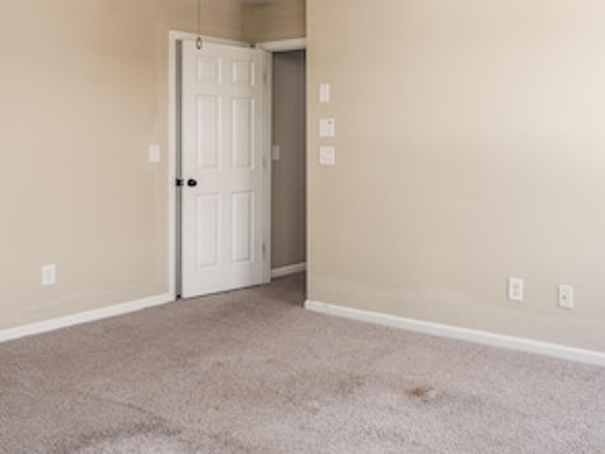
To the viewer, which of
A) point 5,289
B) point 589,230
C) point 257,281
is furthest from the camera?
point 257,281

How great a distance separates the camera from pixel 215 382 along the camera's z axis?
3.57 meters

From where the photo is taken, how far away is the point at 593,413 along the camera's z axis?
2.96 metres

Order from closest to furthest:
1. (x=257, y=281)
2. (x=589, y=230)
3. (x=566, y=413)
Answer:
(x=566, y=413) → (x=589, y=230) → (x=257, y=281)

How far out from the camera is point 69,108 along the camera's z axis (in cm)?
477

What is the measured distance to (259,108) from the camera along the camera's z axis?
5.93m

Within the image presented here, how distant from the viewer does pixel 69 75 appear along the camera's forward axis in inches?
187

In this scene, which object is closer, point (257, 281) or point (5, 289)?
point (5, 289)

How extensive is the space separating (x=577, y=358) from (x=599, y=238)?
695 mm

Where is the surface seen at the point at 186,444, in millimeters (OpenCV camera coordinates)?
(-444, 866, 2834)

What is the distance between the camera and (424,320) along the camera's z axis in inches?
174

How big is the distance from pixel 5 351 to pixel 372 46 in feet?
9.67

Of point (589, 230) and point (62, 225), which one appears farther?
point (62, 225)

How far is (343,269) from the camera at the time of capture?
4857 mm

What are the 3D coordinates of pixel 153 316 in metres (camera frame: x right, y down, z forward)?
(-1.02, 0.63, 5.00)

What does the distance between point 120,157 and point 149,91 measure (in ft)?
1.80

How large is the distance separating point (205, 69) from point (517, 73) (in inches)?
103

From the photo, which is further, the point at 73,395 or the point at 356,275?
the point at 356,275

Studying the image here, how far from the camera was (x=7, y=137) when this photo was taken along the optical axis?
4488 millimetres

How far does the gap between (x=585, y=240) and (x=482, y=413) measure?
1247mm

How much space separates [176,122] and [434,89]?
6.98 ft

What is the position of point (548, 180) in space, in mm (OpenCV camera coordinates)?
(1420, -267, 3757)

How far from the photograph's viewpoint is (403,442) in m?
2.75
